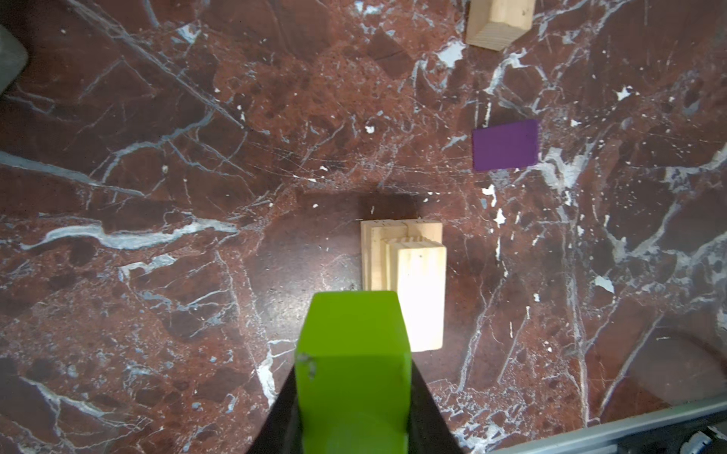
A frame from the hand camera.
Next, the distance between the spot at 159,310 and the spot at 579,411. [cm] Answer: I get 40 centimeters.
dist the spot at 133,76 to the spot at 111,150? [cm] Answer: I get 5 centimeters.
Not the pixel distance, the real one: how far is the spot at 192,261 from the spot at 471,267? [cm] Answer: Looks like 22 centimeters.
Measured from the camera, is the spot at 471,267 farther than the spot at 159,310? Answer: yep
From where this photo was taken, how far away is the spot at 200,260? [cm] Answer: Close to 18 centimeters.
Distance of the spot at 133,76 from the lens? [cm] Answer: Roughly 16 centimeters from the viewpoint.
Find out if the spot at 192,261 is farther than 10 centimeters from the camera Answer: yep
